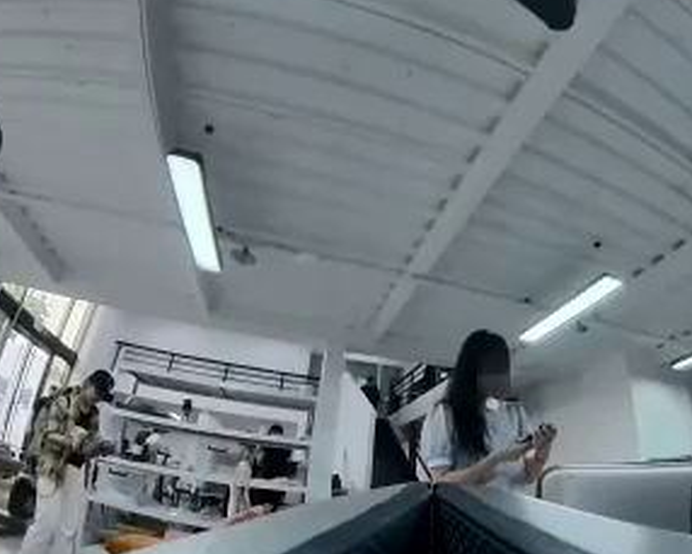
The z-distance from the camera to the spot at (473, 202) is 7.3 feet.
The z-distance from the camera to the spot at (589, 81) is 5.0 feet.
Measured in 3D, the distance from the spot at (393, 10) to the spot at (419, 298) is 8.6 feet.
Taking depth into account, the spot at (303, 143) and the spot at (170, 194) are 4.0 feet apart.
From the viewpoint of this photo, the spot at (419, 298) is 11.9 feet away.
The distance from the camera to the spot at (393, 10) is 5.0 feet.
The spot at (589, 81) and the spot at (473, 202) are 3.3 feet apart.
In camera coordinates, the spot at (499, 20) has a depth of 4.7 feet.
